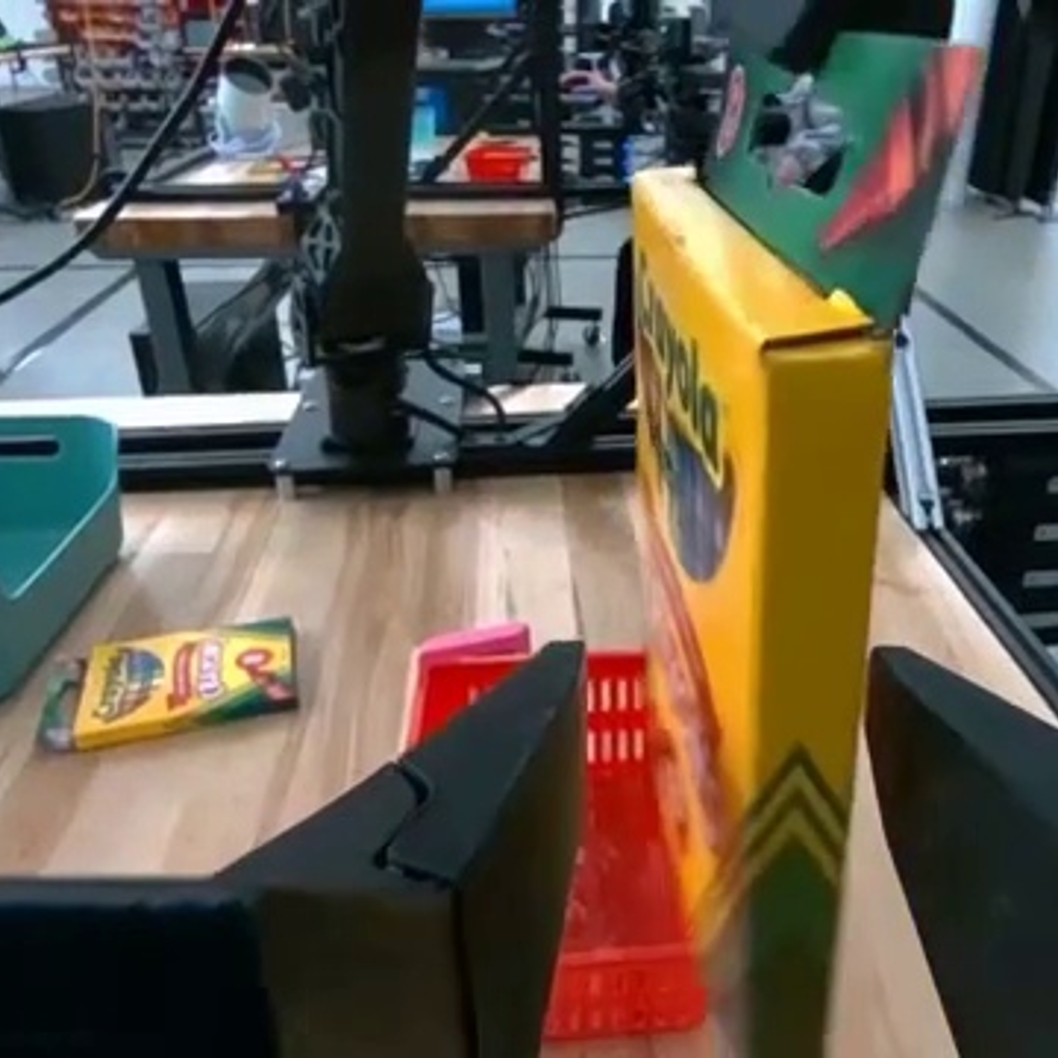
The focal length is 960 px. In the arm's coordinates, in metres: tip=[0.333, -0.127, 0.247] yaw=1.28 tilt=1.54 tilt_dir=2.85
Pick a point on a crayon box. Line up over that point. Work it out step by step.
Crayon box: at (768, 530)
Going straight down, the gripper lands at: (729, 701)
Offset right in the image ≈ -0.001 m
Offset up in the image ≈ -0.022 m (as if seen from straight overhead; perspective puts the point's pixel above the landing spot)
Image right, in the arm's axes = (cos(yaw), sin(yaw)) = (cos(1.28), sin(1.28)) = (0.287, 0.958)
Image up, in the arm's axes = (-sin(yaw), cos(yaw)) = (-0.958, 0.287)
Move = offset right × image right + offset up × image up = -0.001 × (0.287, 0.958) + (-0.022) × (-0.958, 0.287) = (0.021, -0.007) m
New position = tip + move = (0.333, -0.127) + (0.021, -0.007) = (0.354, -0.134) m
Length of the move = √(0.021² + (-0.007)²) = 0.022 m
Lined up to begin with (within 0.02 m)? 0.022 ≥ 0.02, so no
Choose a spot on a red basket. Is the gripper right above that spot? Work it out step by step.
Red basket: at (621, 853)
Going straight down, the gripper lands at: (729, 701)
Offset right in the image ≈ -0.008 m
Offset up in the image ≈ 0.236 m (as if seen from straight overhead; perspective puts the point's pixel below the landing spot)
Image right, in the arm's axes = (cos(yaw), sin(yaw)) = (cos(1.28), sin(1.28)) = (0.287, 0.958)
Image up, in the arm's axes = (-sin(yaw), cos(yaw)) = (-0.958, 0.287)
Move = offset right × image right + offset up × image up = -0.008 × (0.287, 0.958) + 0.236 × (-0.958, 0.287) = (-0.228, 0.060) m
New position = tip + move = (0.333, -0.127) + (-0.228, 0.060) = (0.105, -0.067) m
Length of the move = √((-0.228)² + 0.060²) = 0.236 m
Lined up (within 0.02 m)? 0.236 ≥ 0.02, so no
